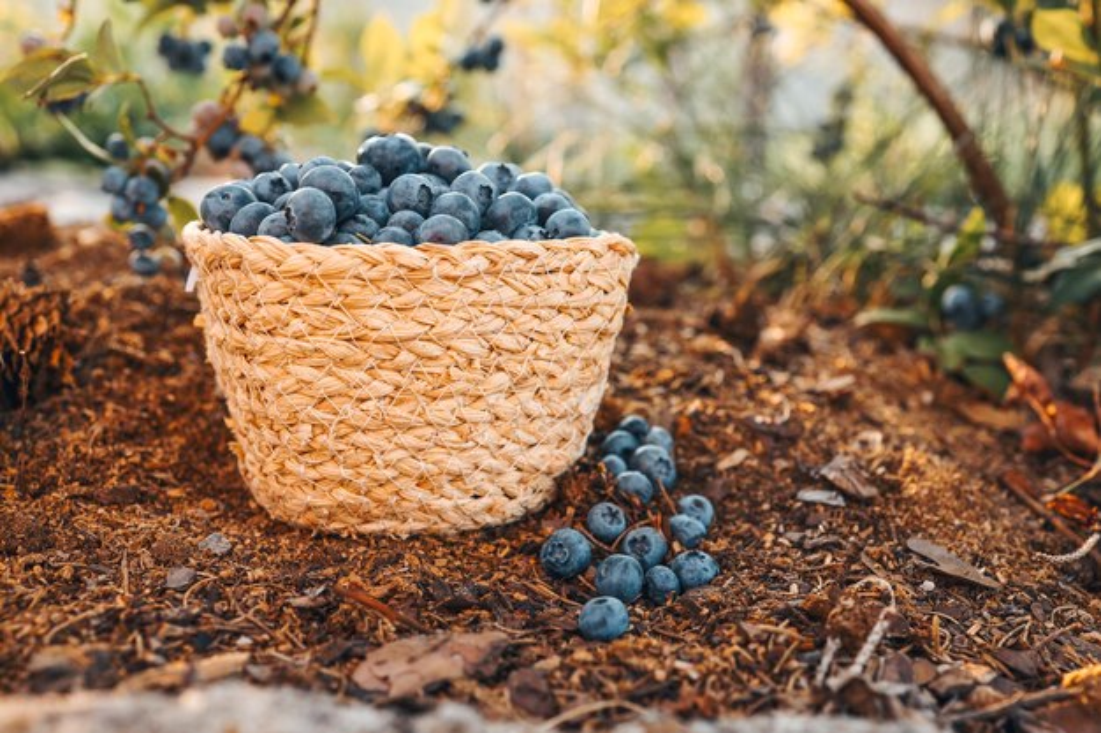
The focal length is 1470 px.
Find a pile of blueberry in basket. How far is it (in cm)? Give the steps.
Position in the image: (396, 201)
Edge pixels: (203, 201), (586, 215)
Apparent size = √((586 − 203)² + (215 − 201)²) = 383 px
Actual size ≈ 12.1 cm
Depth = focal length × actual size ÷ apparent size = 1470 × 12.1 ÷ 383 = 46.4 cm
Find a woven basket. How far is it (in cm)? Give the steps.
Position in the image: (408, 371)
Edge pixels: (218, 378), (605, 368)
Apparent size = √((605 − 218)² + (378 − 368)²) = 387 px
Actual size ≈ 12.1 cm
Depth = focal length × actual size ÷ apparent size = 1470 × 12.1 ÷ 387 = 46.0 cm
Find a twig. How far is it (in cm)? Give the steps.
Position in the image: (377, 605)
Edge pixels: (336, 586), (430, 631)
Apparent size = √((430 − 336)² + (631 − 586)²) = 104 px
Actual size ≈ 3.1 cm
Depth = focal length × actual size ÷ apparent size = 1470 × 3.1 ÷ 104 = 43.8 cm
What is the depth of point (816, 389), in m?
0.598
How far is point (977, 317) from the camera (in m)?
0.654
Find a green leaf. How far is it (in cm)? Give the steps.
Position in the image: (892, 317)
Edge pixels: (853, 319), (927, 319)
Apparent size = 927 − 853 = 74 px
Actual size ≈ 3.3 cm
Depth = focal length × actual size ÷ apparent size = 1470 × 3.3 ÷ 74 = 65.6 cm
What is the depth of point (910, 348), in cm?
67.8
